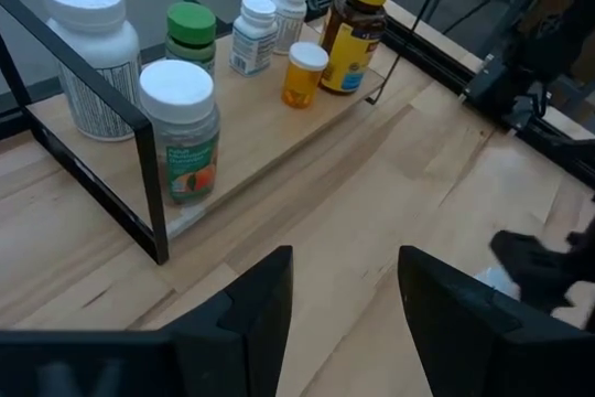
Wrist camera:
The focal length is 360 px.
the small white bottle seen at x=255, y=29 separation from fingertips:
0.382 meters
